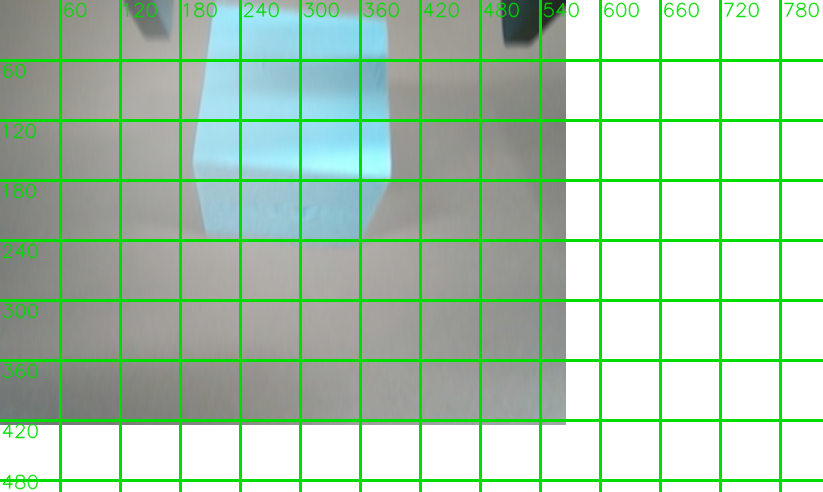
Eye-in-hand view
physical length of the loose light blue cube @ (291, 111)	8.2 cm
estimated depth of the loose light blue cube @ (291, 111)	17.2 cm
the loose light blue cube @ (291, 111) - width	5.9 cm
